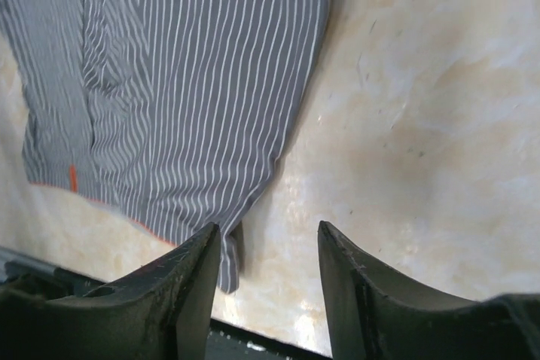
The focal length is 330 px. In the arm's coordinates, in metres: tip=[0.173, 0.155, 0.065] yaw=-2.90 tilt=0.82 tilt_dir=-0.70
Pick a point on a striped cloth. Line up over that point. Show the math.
Striped cloth: pixel (166, 79)
Spot straight below the gripper: (320, 199)
Offset right in the image ≈ -0.123 m
Offset up in the image ≈ 0.073 m
Image right, in the arm's axes = (cos(yaw), sin(yaw)) = (cos(-2.90), sin(-2.90)) = (-0.971, -0.239)
Image up, in the arm's axes = (-sin(yaw), cos(yaw)) = (0.239, -0.971)
Move = offset right · image right + offset up · image up = -0.123 · (-0.971, -0.239) + 0.073 · (0.239, -0.971) = (0.137, -0.041) m
Target = tip + move = (0.173, 0.155) + (0.137, -0.041) = (0.310, 0.114) m
Length of the move = √(0.137² + (-0.041)²) = 0.143 m
Lined up before the move (within 0.02 m)? 0.143 ≥ 0.02, so no
